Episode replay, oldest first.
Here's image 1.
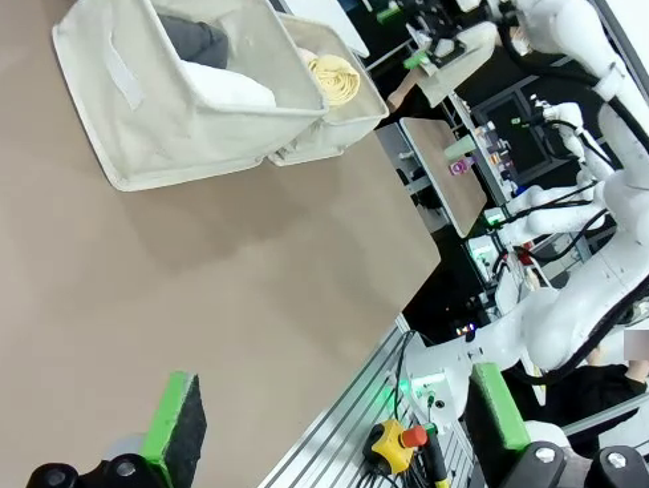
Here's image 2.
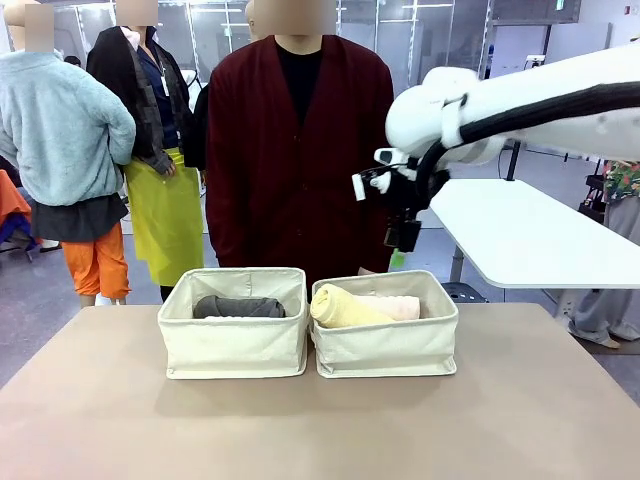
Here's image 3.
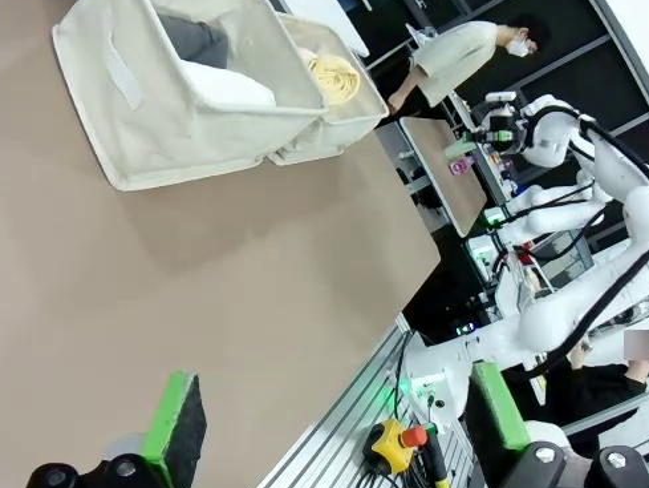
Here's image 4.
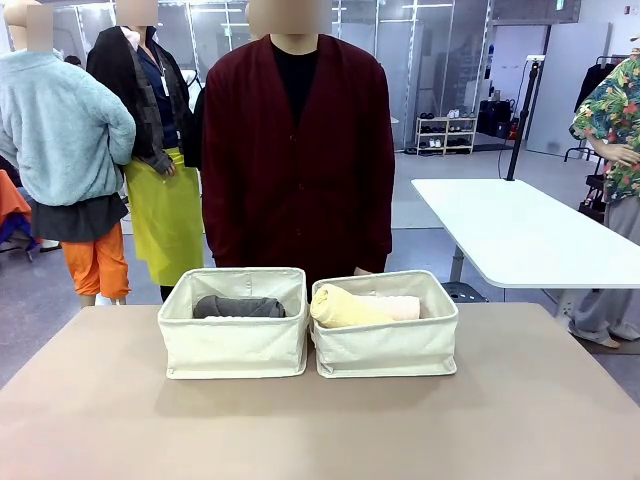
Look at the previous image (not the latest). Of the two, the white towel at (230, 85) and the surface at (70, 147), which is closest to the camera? the surface at (70, 147)
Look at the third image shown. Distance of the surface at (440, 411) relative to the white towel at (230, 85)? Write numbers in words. eighty-five centimetres
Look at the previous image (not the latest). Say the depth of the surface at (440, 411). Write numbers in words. one hundred four centimetres
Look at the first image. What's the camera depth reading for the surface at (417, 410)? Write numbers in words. one hundred one centimetres
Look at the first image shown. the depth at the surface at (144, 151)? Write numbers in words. forty-two centimetres
